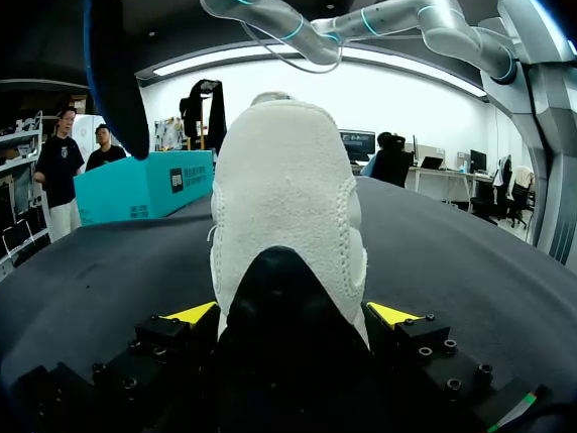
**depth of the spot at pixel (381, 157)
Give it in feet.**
6 feet

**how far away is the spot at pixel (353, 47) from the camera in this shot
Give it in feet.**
7 feet

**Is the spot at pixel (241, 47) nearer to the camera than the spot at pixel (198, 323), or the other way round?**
the spot at pixel (198, 323)

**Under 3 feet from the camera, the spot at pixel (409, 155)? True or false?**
false

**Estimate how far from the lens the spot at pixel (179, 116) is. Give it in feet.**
10 feet

